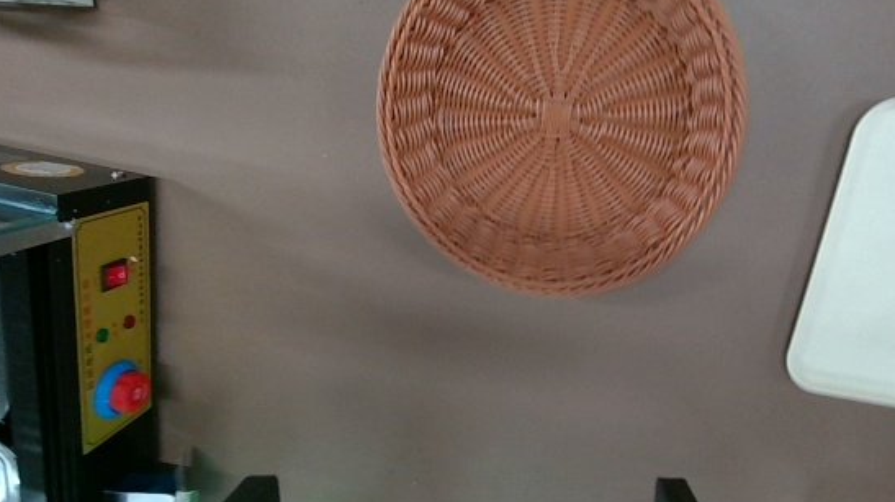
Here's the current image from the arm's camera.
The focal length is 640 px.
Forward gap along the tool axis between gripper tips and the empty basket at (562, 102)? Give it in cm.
approximately 40.2 cm

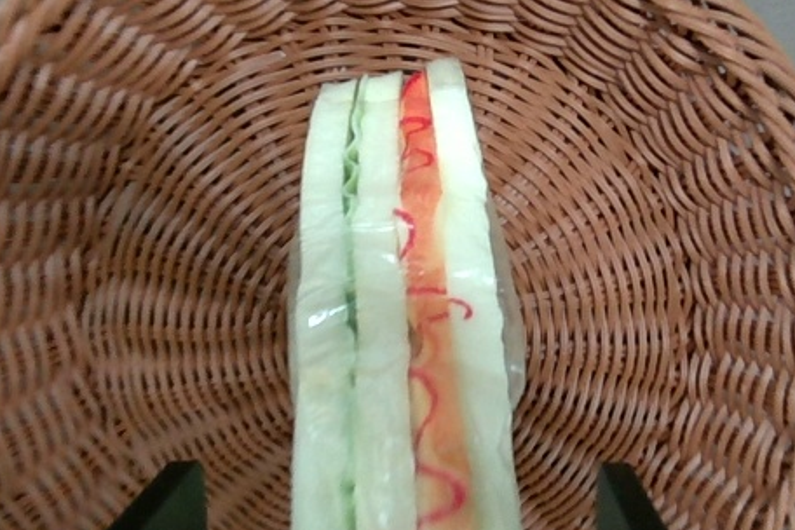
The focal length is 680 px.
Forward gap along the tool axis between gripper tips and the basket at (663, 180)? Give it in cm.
approximately 8.6 cm

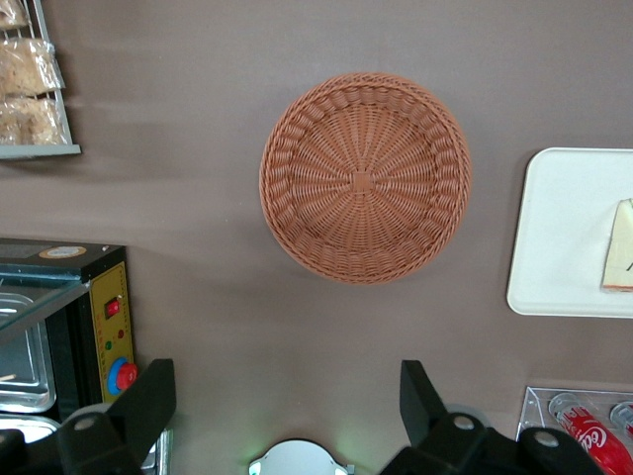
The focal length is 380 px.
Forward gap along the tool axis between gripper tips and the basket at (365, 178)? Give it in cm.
approximately 42.5 cm

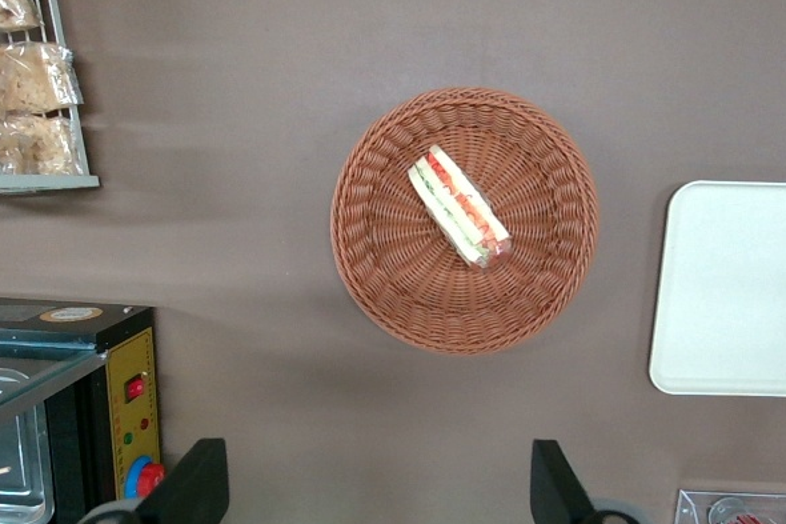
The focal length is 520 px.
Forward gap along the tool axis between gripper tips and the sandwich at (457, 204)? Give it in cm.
approximately 37.6 cm

